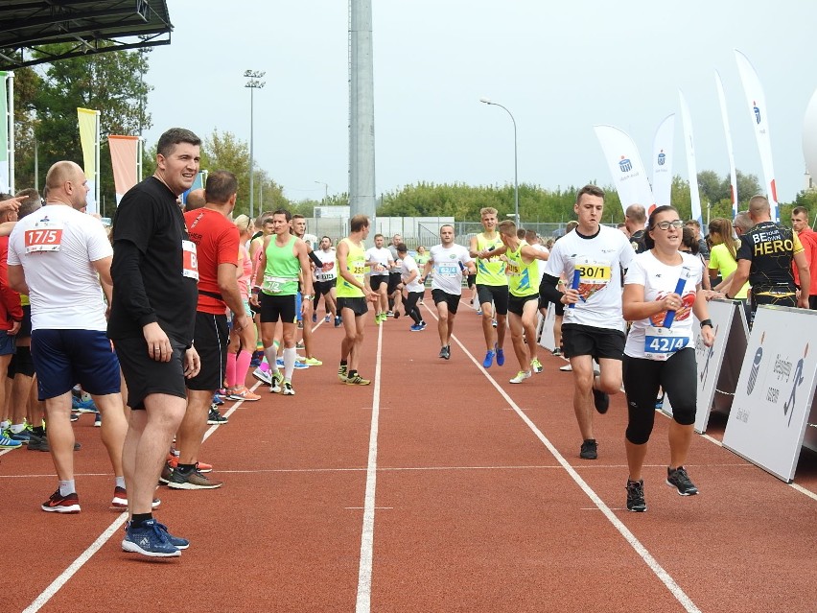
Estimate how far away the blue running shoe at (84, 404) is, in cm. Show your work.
Opposite edges: (72, 408), (96, 408)
Real size parallel to the image plane ~ 26.9 cm
Apparent size = 96 - 72 = 24 px
Focal length ~ 1120 px
Depth = focal length * real size / apparent size = 1120 * 26.9 / 24 = 1255.3 cm
